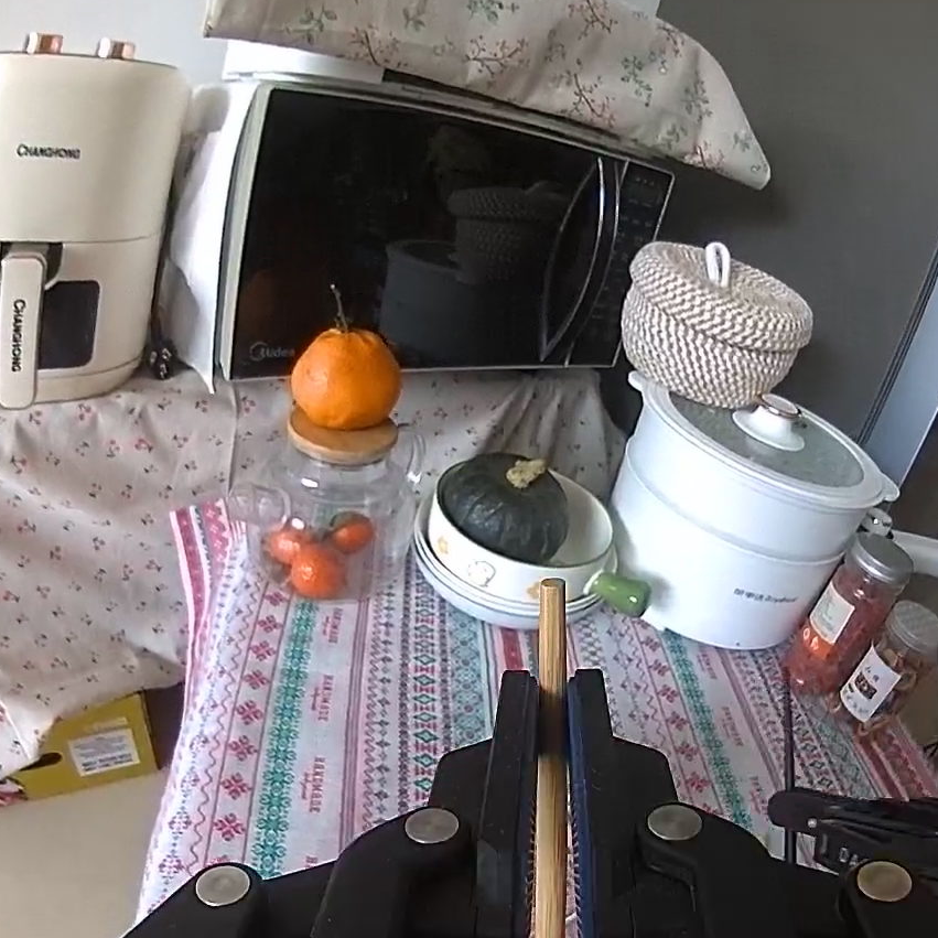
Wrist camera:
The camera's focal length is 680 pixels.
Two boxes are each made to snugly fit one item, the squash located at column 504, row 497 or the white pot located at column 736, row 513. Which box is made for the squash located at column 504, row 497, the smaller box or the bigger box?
the smaller box
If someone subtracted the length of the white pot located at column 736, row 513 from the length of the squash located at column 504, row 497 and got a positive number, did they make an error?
yes
